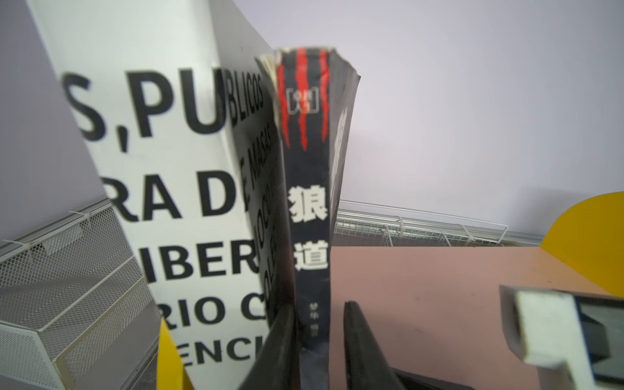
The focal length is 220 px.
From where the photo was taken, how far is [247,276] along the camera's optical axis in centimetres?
7.7

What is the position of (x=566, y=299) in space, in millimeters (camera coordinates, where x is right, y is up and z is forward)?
(110, -42, 94)

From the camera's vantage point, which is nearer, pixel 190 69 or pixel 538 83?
pixel 190 69

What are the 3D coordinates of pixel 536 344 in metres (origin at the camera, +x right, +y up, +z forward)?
(0.101, -0.063, 0.098)

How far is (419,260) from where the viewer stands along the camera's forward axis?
1.044 ft

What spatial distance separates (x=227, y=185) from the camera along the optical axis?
6.3 centimetres

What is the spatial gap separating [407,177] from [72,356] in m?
0.53

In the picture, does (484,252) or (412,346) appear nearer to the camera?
(412,346)

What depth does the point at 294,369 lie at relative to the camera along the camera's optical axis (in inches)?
3.24

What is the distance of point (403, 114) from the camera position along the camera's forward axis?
37.8 centimetres

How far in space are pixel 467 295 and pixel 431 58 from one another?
0.33 m

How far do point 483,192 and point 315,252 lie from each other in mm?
477

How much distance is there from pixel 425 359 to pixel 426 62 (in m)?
0.38

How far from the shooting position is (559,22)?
0.993 ft

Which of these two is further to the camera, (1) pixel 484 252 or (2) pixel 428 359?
(1) pixel 484 252

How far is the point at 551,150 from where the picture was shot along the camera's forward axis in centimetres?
36.9

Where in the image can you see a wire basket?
(421, 230)

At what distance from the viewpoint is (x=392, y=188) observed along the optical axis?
0.43 m

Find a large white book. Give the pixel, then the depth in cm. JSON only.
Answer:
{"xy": [167, 168], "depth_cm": 6.0}
